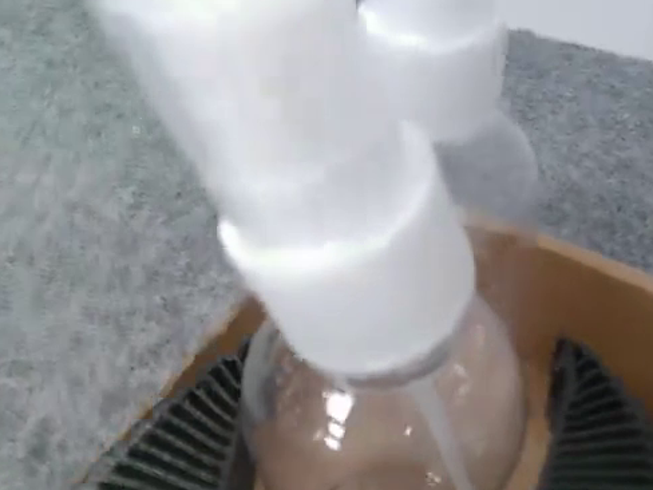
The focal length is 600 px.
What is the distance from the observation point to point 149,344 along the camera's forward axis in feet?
0.732

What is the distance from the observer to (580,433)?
94 millimetres

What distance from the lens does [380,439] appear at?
3.53 inches

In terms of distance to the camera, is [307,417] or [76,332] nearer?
[307,417]

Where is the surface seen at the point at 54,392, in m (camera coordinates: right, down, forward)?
(-0.094, 0.051, 0.215)

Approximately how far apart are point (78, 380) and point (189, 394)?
0.430 ft

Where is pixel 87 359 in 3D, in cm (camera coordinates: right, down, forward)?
(-8.5, 4.1, 22.2)

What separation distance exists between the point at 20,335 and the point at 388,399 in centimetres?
18.9

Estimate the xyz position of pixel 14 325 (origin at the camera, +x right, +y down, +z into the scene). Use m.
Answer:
(-0.117, 0.030, 0.234)

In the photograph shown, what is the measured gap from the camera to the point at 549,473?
0.286 feet

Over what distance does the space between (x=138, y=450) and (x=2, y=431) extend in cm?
14.5

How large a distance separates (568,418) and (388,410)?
3.2 cm

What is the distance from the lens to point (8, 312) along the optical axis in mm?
238

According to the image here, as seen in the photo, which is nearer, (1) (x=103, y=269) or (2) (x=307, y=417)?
(2) (x=307, y=417)

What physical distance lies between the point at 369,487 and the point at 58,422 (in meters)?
0.152

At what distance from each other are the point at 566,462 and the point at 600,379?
2.6 cm

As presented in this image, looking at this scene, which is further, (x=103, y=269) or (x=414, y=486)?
(x=103, y=269)

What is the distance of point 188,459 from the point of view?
0.094 metres

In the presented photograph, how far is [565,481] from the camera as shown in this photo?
3.35 inches

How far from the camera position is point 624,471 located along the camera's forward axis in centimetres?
8.6

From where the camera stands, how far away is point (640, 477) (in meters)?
0.085
